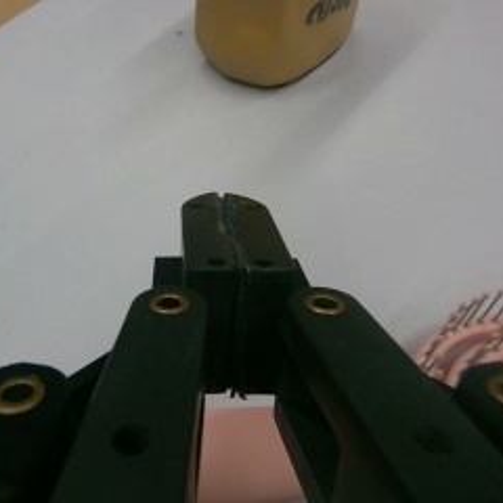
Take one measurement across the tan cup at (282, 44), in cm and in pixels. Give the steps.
Real size ≈ 7.3 cm
Endpoints: (198, 44), (342, 44)
Size in the image = 342 − 198 = 144 px
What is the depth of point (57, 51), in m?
0.283
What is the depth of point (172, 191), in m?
0.201
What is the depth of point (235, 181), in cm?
19.8
